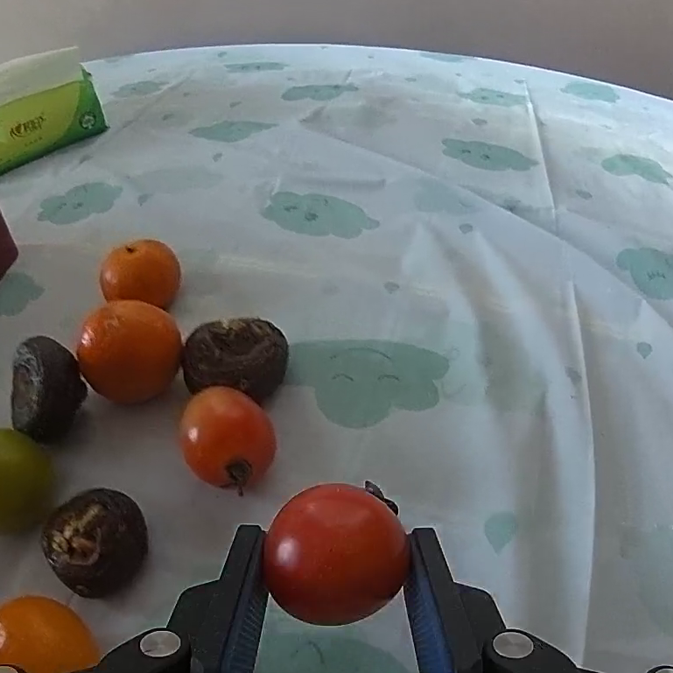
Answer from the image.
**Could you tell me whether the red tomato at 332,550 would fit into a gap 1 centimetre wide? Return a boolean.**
False

